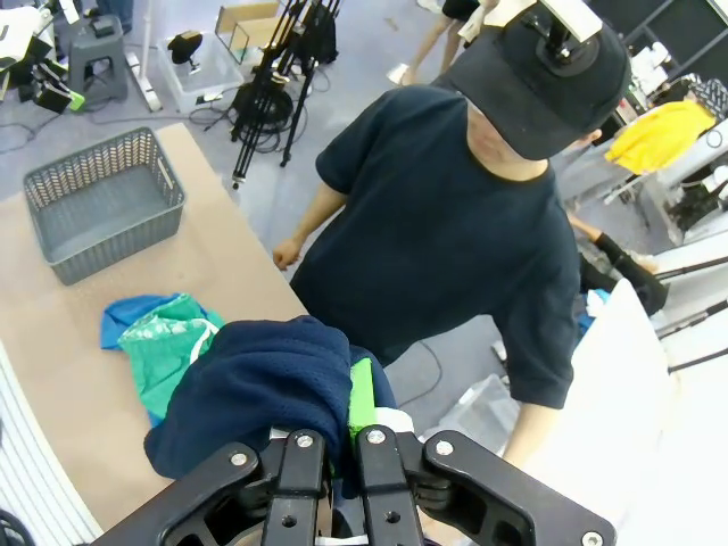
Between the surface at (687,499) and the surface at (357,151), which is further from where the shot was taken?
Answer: The surface at (687,499)
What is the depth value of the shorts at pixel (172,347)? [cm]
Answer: Around 66.8 centimeters
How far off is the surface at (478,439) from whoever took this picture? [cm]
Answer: Around 193.8 centimeters
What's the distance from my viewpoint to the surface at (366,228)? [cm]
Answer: Around 73.7 centimeters
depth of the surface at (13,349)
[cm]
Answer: Around 57.8 centimeters
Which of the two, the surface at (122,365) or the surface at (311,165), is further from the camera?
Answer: The surface at (311,165)
